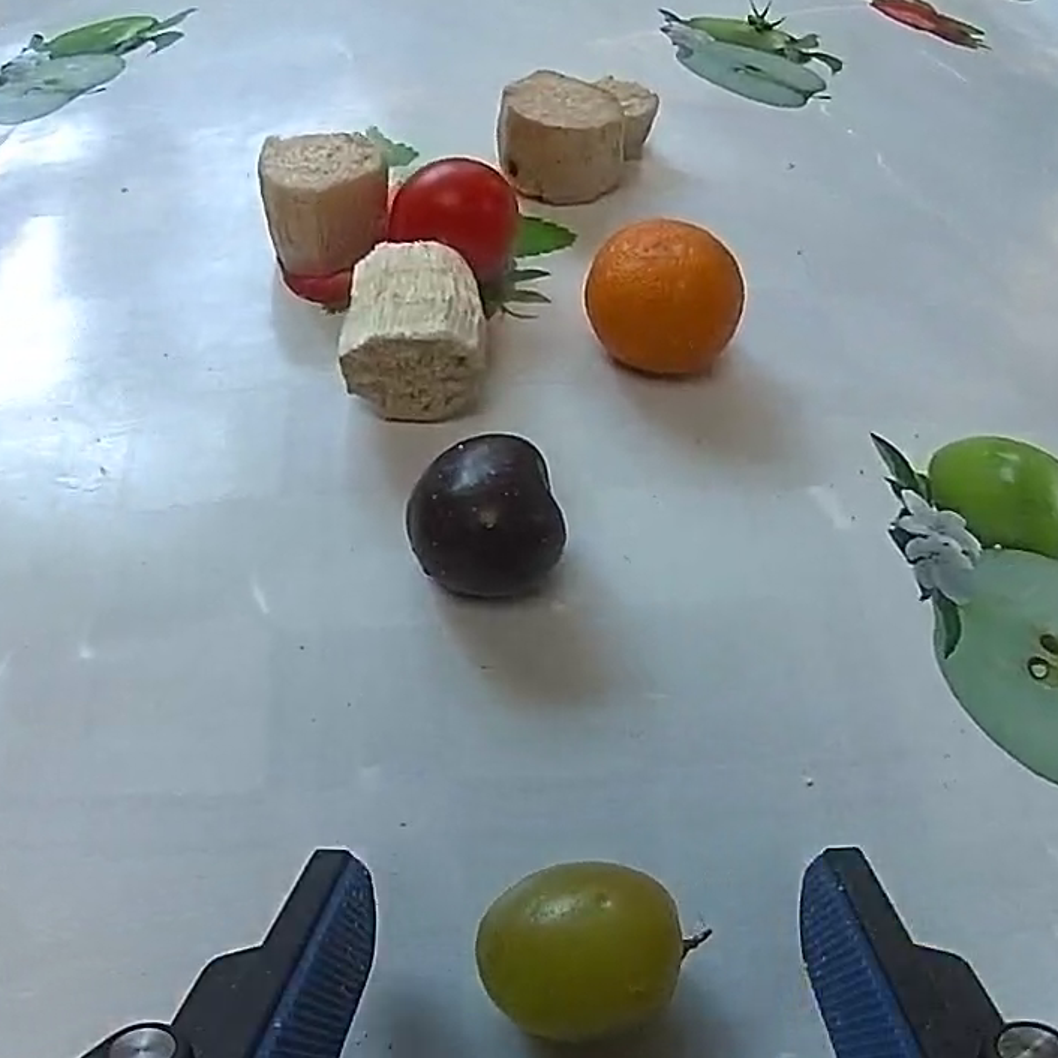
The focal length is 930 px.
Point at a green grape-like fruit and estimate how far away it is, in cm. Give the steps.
Pixel: (580, 947)
Edges: (489, 995), (677, 908)
Size in pixels = sqrt((677 - 489)**2 + (995 - 908)**2) = 207 px
True size ~ 2.7 cm
Depth = focal length * true size / size in pixels = 930 * 2.7 / 207 = 12.1 cm
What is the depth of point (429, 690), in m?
0.153
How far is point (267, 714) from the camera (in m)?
0.146
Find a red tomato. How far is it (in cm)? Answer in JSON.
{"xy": [453, 213], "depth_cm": 18.7}
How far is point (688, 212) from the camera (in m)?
0.240
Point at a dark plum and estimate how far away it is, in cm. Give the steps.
Pixel: (486, 513)
Edges: (456, 440), (509, 601)
Size in pixels = sqrt((509 - 456)**2 + (601 - 440)**2) = 169 px
True size ~ 2.9 cm
Depth = focal length * true size / size in pixels = 930 * 2.9 / 169 = 16.0 cm
